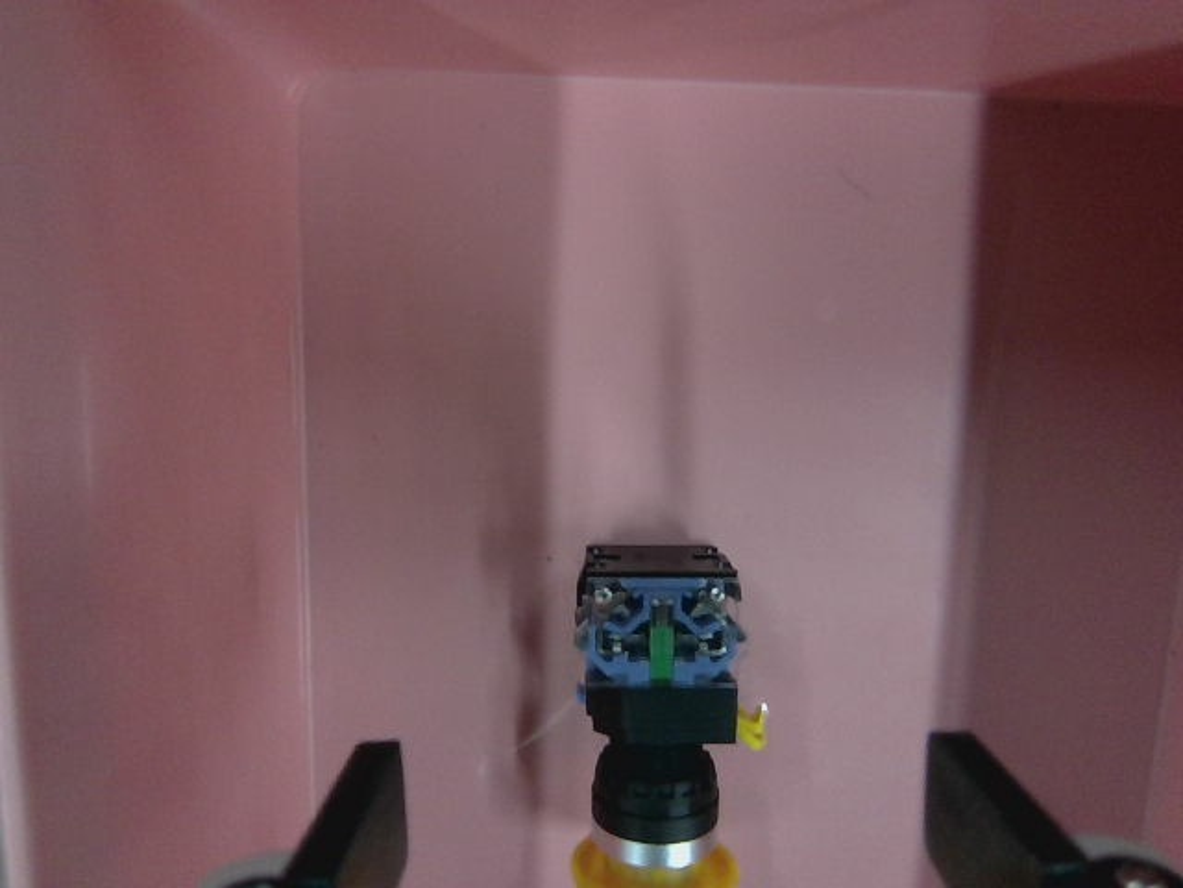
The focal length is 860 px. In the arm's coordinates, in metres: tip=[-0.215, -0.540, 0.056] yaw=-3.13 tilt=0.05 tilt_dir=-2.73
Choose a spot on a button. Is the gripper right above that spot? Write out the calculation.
Button: pixel (660, 715)
Spot straight below the gripper: (648, 711)
Gap right in the picture ≈ 0.002 m
Gap up in the picture ≈ -0.001 m
Picture right, in the arm's axes = (cos(yaw), sin(yaw)) = (cos(-3.13), sin(-3.13)) = (-1.000, -0.012)
Picture up, in the arm's axes = (-sin(yaw), cos(yaw)) = (0.012, -1.000)
Move = gap right · picture right + gap up · picture up = 0.002 · (-1.000, -0.012) + (-0.001) · (0.012, -1.000) = (-0.002, 0.001) m
Target = tip + move = (-0.215, -0.540) + (-0.002, 0.001) = (-0.217, -0.539) m
Length of the move = √((-0.002)² + 0.001²) = 0.002 m
Lined up (within 0.02 m)? 0.002 < 0.02, so yes
